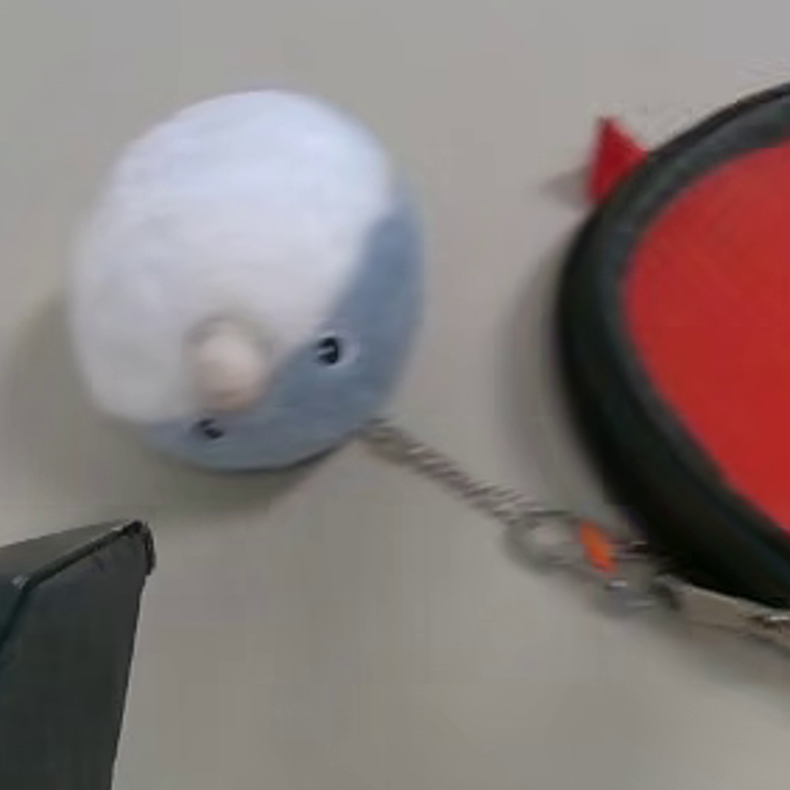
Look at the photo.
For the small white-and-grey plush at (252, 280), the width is 3 inches.
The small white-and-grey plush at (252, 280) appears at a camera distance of 8 inches.
